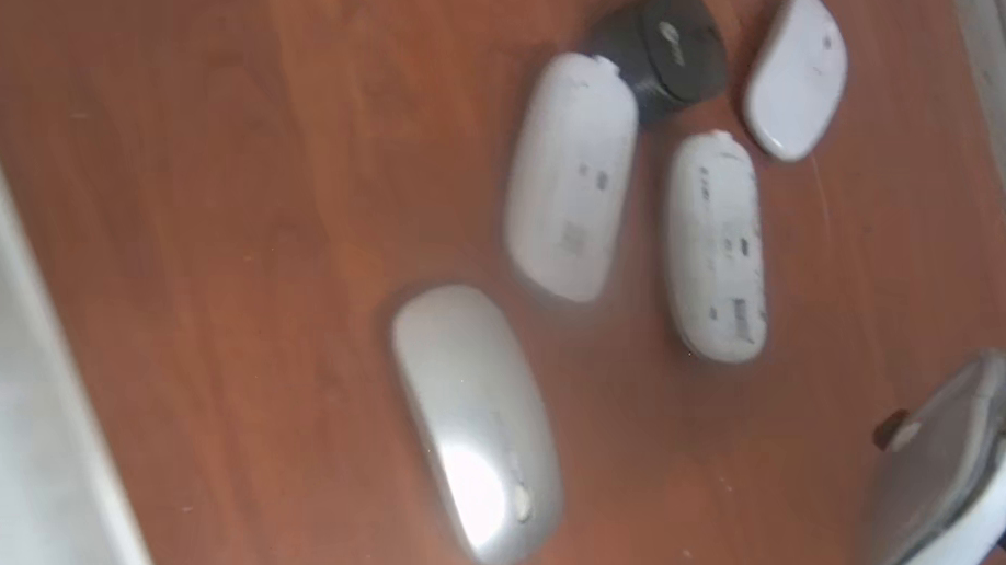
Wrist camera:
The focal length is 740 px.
<question>With x increasing toward the image's left edge, which of the silver mouse seen at [472, 395] or the white mouse seen at [802, 71] has the larger x?</question>
<answer>The silver mouse</answer>
<question>If you spun the picture half a turn, which of the white mouse seen at [802, 71] or the silver mouse seen at [472, 395] would sit lower in the frame?</question>
<answer>The white mouse</answer>
<question>If a plate must go to the right of both the white mouse seen at [802, 71] and the silver mouse seen at [472, 395] in the image, which one must it go beside, the silver mouse seen at [472, 395] or the white mouse seen at [802, 71]?</question>
<answer>The white mouse</answer>
<question>Suppose we store range-from-camera for the silver mouse seen at [472, 395] and the white mouse seen at [802, 71]. Which gets the minimum of the two ranges, the white mouse seen at [802, 71] or the silver mouse seen at [472, 395]?</question>
<answer>The silver mouse</answer>
<question>Reading the image from its top edge downward, does the silver mouse seen at [472, 395] come after the white mouse seen at [802, 71]?</question>
<answer>Yes</answer>
